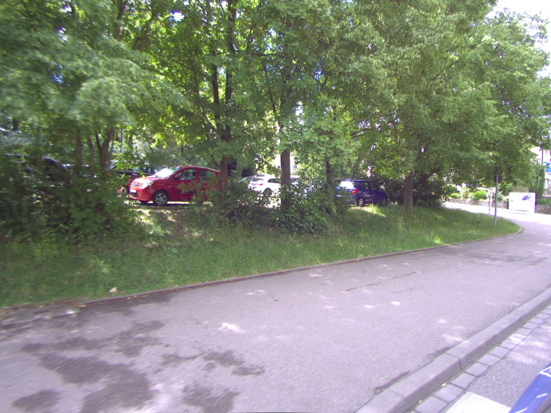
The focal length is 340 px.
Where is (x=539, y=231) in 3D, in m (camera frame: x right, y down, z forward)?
(12.33, 1.14, 15.95)

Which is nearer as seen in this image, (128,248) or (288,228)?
(128,248)

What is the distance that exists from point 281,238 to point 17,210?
6.07 metres

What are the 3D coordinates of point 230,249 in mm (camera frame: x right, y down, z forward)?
(-967, 885, 7294)

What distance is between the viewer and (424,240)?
424 inches

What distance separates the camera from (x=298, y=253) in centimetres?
773

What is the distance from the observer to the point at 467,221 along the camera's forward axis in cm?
1826

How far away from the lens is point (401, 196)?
20917mm

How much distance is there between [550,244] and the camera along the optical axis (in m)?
11.6

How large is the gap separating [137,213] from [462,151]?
10.1 metres

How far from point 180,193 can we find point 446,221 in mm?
12333

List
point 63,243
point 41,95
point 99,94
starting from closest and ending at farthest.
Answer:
1. point 99,94
2. point 41,95
3. point 63,243

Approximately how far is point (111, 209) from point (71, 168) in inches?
47.2

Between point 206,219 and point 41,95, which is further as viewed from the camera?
point 206,219

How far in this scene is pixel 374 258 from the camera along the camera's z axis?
7.88m

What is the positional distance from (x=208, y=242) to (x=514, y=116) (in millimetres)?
11795

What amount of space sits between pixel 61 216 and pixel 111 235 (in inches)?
41.4

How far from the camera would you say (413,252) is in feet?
29.3

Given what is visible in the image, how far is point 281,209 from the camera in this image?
11.2 m

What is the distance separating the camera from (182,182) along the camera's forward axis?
40.3 ft

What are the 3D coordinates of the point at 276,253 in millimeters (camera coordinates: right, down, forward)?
(13, 968, 7291)

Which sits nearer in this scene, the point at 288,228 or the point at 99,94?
the point at 99,94

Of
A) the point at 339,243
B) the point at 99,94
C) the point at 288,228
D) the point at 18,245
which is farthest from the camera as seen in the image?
the point at 288,228
